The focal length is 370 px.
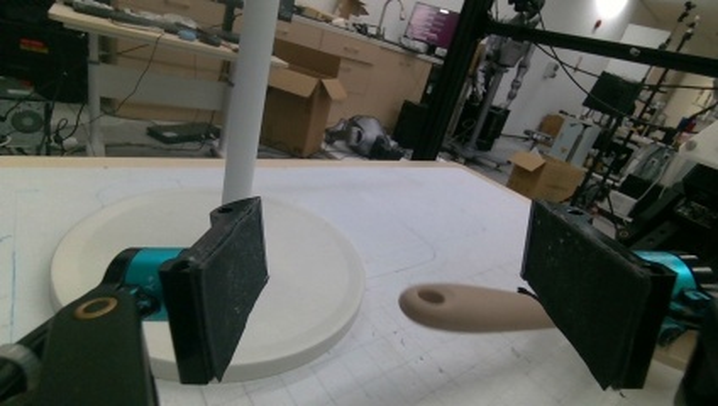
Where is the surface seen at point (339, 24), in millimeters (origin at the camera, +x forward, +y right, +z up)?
(2983, -161, 1456)

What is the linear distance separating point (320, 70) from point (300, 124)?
1.459 ft

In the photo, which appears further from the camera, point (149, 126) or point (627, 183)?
point (627, 183)

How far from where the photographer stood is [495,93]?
11.583 feet

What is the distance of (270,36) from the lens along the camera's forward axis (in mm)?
210

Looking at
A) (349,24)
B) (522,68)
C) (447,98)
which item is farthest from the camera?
(522,68)

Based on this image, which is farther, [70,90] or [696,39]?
[696,39]

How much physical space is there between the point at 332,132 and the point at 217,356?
9.125 feet

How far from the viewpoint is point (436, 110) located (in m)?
1.549

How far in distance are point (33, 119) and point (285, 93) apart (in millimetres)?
1289

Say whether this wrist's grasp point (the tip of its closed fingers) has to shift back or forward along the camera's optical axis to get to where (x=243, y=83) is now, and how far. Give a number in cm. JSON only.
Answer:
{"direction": "forward", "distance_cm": 10.3}

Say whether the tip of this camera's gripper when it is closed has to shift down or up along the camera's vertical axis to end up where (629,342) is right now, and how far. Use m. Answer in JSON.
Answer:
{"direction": "down", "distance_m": 0.018}

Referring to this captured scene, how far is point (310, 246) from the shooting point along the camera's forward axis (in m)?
0.314

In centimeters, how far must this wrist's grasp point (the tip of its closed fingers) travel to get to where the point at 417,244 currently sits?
28.4

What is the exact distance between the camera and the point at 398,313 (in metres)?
0.281

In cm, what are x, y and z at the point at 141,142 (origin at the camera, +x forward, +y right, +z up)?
(203.4, -121.3, 33.6)

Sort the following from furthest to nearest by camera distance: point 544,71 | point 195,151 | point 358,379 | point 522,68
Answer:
1. point 544,71
2. point 522,68
3. point 195,151
4. point 358,379

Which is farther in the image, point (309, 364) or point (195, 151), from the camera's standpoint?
point (195, 151)

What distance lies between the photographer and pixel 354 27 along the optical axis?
10.106 ft

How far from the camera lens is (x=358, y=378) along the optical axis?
0.716ft

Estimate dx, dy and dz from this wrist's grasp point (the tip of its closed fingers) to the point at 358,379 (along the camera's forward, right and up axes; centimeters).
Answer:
(10.4, -1.0, -9.8)

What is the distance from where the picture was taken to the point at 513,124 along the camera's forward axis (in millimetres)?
4625

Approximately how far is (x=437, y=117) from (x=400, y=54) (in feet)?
6.632

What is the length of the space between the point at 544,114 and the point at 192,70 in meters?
4.246

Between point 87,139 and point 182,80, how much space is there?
1.812 ft

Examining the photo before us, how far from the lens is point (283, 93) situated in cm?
231.6

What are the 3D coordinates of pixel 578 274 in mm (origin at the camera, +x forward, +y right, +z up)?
(80, 48, -16)
